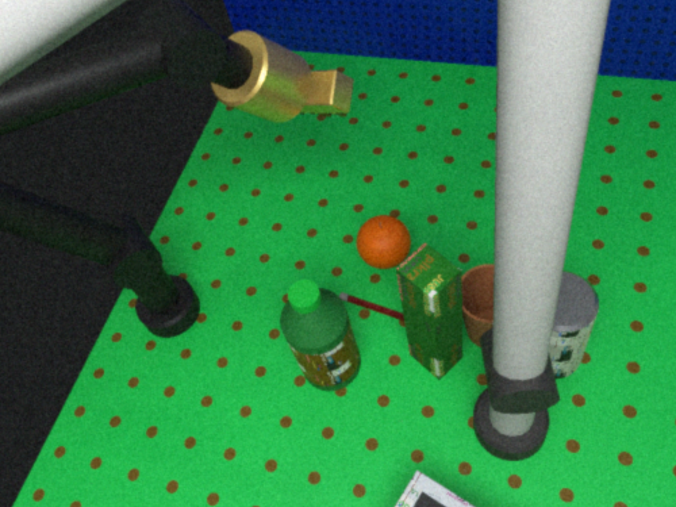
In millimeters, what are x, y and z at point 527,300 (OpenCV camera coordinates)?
(122, 30, 446)

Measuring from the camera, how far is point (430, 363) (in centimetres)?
73.4

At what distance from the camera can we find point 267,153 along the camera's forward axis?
38.28 inches

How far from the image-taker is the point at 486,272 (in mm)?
732

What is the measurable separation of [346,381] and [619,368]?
11.32 inches

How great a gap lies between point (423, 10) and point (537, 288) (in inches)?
24.48

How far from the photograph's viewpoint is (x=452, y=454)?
711 millimetres

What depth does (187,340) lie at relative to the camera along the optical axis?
0.830 m

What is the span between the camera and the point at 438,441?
2.362 ft

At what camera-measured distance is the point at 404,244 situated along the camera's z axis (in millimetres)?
804

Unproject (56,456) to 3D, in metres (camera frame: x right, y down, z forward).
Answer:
(-0.320, 0.230, 0.775)

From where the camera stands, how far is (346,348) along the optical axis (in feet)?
2.324

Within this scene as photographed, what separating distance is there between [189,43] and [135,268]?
261mm

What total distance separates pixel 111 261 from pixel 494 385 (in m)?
0.397

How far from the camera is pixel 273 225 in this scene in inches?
35.54

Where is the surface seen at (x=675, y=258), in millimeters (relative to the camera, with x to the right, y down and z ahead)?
(381, 6, 790)

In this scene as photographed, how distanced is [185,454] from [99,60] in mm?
430
